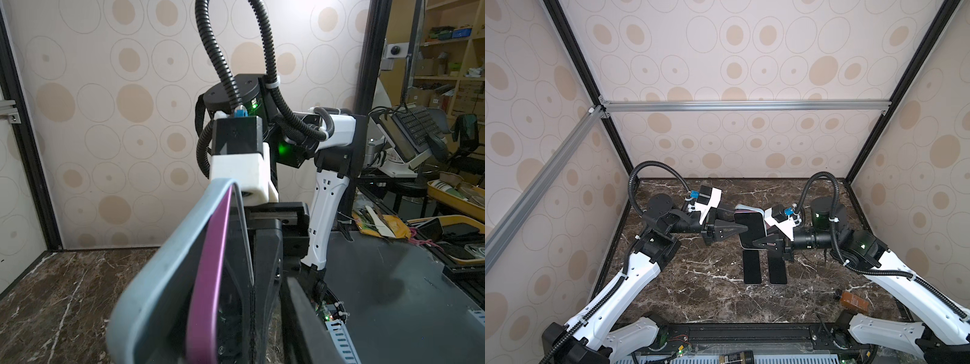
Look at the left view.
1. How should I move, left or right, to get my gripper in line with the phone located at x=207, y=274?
left
